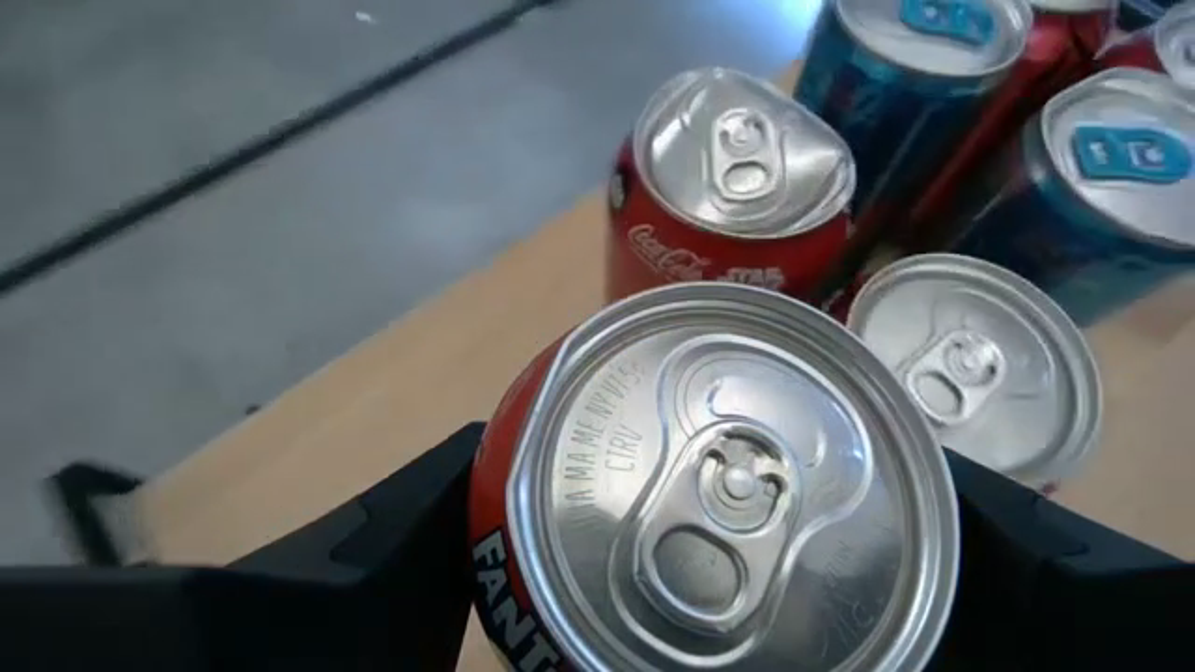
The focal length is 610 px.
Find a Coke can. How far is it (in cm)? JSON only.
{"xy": [981, 346], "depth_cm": 12.7}
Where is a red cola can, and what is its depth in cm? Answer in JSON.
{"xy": [1154, 49], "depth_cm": 16.9}
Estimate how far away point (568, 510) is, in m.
0.069
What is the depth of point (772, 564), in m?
0.066
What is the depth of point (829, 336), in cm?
8.1
